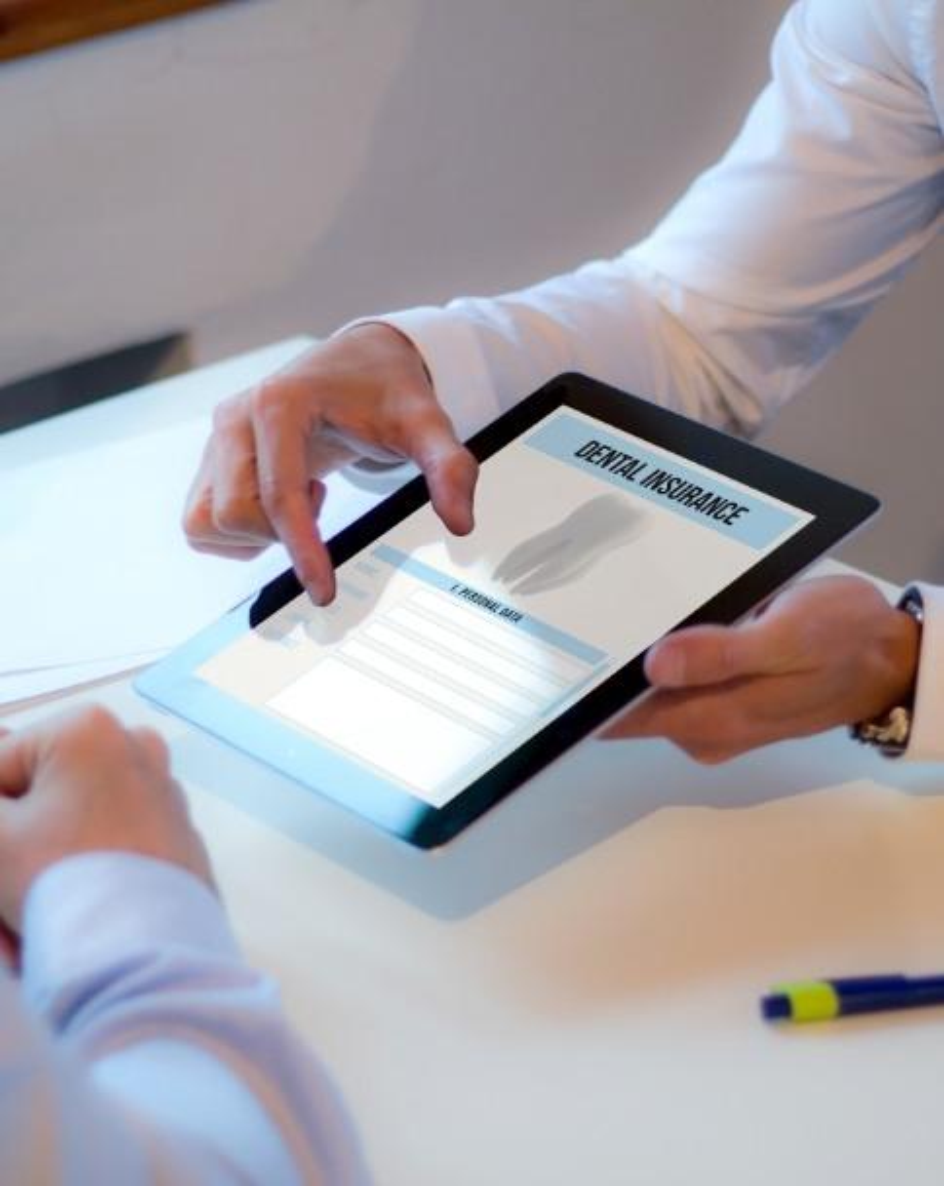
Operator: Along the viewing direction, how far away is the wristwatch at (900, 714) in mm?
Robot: 1137 mm
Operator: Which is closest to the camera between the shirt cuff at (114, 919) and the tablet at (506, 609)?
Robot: the shirt cuff
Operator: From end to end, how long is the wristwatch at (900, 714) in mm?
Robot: 67 mm
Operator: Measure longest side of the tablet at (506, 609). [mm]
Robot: 245 mm
